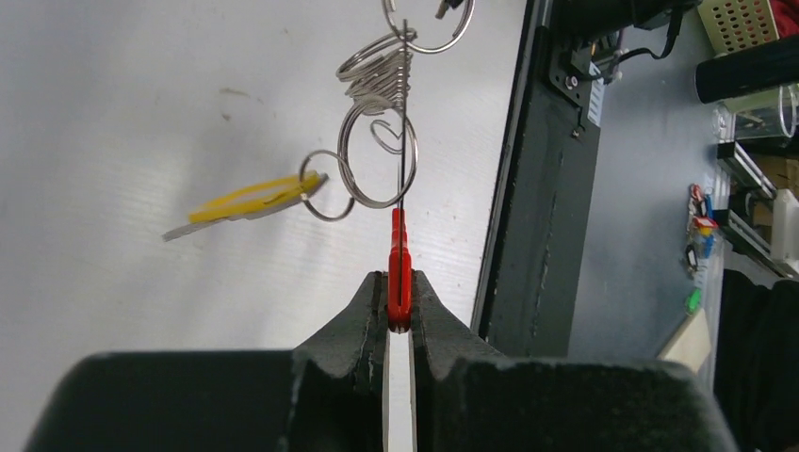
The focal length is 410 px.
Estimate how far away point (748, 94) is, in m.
0.657
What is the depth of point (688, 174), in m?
0.662
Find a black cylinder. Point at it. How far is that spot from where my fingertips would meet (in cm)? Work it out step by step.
Where the fingertips would meet: at (400, 279), depth ≈ 14.9 cm
Black cylinder: at (739, 74), depth ≈ 64.2 cm
Forward = object depth - fingertip depth = 64.2 - 14.9 = 49.3 cm
Right of the fingertips ≈ 53.3 cm
Down from the fingertips ≈ -26.2 cm
Straight-line distance = √(forward² + right² + down²) = √(49.3² + 53.3² + (-26.2)²) = 77.2 cm
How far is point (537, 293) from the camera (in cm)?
41.7
